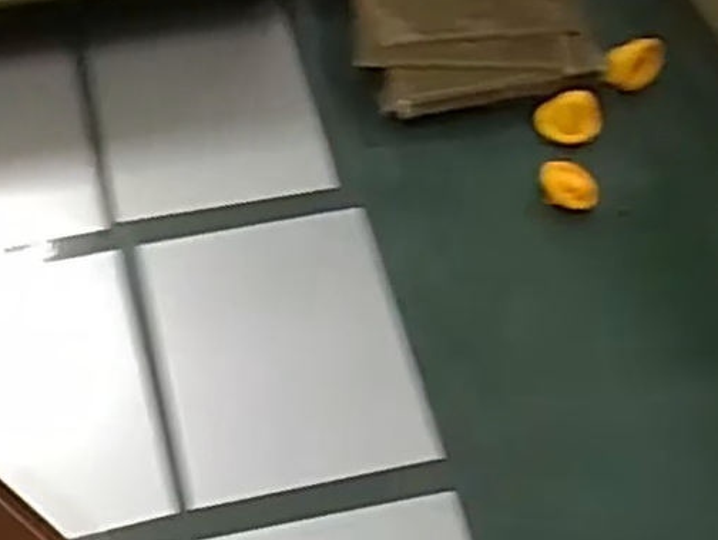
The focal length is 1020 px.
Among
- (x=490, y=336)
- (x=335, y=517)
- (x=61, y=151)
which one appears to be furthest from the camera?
(x=61, y=151)

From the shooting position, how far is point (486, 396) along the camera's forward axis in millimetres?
333

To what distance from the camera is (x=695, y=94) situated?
410 mm

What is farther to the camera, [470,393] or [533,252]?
[533,252]

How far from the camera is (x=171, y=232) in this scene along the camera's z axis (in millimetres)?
364

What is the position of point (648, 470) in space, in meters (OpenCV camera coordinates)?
(0.091, 0.063, 0.325)

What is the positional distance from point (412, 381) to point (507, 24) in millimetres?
152

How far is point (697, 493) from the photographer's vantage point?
32.2 cm

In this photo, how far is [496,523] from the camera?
30.9cm

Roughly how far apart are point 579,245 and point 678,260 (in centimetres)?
3.4

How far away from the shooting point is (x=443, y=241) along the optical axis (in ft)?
1.202

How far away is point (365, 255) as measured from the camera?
35.9 centimetres

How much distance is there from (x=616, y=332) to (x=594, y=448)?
4.4cm

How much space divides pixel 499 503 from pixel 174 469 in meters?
0.100

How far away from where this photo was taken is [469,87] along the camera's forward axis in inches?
15.25

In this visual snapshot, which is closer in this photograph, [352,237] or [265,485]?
[265,485]

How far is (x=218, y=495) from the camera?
30.7cm

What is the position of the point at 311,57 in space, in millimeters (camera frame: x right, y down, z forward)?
(-19, -83, 409)

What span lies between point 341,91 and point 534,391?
139 mm

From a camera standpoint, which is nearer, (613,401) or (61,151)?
(613,401)

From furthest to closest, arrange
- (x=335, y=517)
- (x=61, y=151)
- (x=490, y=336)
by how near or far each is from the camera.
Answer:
(x=61, y=151) > (x=490, y=336) > (x=335, y=517)

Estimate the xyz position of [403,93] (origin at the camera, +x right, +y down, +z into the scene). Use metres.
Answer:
(0.016, -0.065, 0.386)

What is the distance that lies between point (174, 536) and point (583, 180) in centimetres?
19.0
